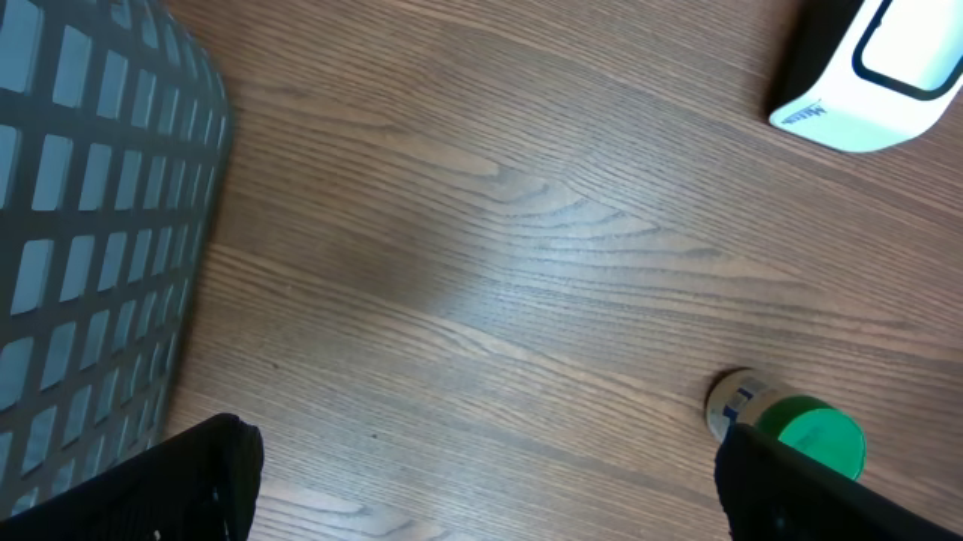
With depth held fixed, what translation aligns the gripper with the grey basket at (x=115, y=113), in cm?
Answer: left: 14.3 / up: 4.5
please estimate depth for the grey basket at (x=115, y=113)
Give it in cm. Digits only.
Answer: 18.8
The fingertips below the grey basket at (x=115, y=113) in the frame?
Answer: yes
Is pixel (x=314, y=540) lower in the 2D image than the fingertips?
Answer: yes
